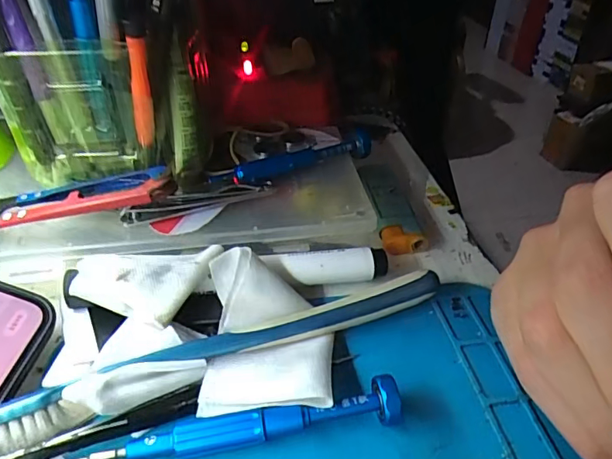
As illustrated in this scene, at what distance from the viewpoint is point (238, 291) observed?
0.205 meters

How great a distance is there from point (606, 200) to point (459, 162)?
2.025 m

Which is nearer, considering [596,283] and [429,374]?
[596,283]

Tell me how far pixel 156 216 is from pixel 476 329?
0.150 metres

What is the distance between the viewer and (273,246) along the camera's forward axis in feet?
0.751

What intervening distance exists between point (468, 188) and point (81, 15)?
75.23 inches

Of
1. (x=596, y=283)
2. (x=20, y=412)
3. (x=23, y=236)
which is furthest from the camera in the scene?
(x=23, y=236)

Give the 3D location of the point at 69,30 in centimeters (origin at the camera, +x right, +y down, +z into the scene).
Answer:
(-9.8, -8.3, 20.7)

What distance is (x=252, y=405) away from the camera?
172 mm

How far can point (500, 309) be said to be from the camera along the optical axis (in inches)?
7.41

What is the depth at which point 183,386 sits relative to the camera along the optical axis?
181 millimetres

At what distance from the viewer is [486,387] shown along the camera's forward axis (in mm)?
188

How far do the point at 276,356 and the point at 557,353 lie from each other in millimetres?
98

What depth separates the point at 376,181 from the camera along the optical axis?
0.973 ft

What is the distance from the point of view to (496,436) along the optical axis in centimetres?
17.3

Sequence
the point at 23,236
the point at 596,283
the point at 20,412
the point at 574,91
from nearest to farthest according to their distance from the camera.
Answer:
the point at 596,283
the point at 20,412
the point at 23,236
the point at 574,91

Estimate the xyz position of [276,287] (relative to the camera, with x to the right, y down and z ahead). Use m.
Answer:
(-0.012, 0.024, 0.210)

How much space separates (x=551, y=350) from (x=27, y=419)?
16.8cm

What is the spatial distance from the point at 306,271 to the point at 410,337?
53mm

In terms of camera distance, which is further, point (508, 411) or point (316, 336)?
point (316, 336)

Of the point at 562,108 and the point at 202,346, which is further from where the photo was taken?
the point at 562,108

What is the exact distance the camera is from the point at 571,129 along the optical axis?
1959mm

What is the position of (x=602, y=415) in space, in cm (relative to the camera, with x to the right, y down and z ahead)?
(8.5, 5.3, 14.2)
